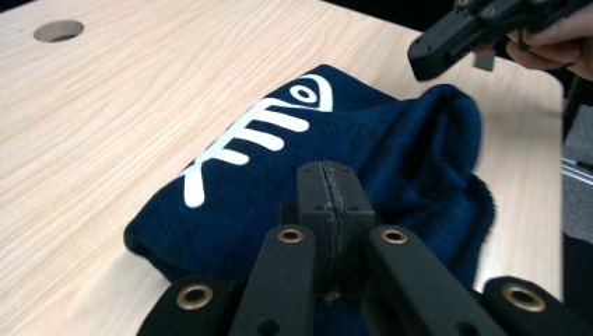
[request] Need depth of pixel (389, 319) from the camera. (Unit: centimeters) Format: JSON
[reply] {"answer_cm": 6.7}
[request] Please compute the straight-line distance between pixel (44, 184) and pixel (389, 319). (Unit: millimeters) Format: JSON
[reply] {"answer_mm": 254}
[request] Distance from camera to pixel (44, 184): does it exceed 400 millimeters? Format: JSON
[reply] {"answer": false}
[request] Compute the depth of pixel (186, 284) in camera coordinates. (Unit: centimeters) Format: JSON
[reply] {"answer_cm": 6.0}
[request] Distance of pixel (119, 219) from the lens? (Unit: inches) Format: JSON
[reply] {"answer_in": 8.0}
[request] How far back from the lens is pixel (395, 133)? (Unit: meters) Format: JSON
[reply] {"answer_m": 0.172}
